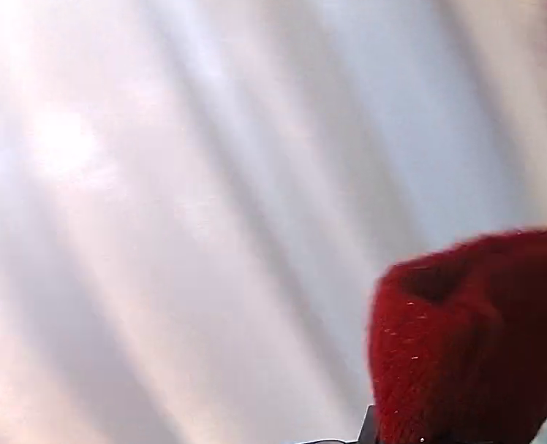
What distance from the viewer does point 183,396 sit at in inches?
14.49

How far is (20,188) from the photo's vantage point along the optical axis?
1.105 feet

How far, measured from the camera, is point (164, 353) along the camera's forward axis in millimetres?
365

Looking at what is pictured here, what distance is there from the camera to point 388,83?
0.379 meters

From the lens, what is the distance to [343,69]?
0.372 metres

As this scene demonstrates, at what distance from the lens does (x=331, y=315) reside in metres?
0.383

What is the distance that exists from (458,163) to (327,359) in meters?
0.176

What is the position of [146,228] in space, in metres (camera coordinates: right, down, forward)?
(-0.085, 0.003, 0.357)

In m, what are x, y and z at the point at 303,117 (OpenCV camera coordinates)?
(0.018, -0.071, 0.370)

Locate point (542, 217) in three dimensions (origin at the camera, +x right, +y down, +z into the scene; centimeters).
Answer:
(21.4, -0.8, 40.1)

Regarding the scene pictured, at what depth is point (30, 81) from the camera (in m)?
0.331

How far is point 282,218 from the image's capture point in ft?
1.223

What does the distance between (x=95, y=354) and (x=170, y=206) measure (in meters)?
0.113

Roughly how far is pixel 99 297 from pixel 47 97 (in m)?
0.137

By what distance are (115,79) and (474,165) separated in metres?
0.267

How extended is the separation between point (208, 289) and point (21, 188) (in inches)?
5.78

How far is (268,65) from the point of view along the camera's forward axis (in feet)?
1.188

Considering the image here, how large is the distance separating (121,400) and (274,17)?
0.281 metres
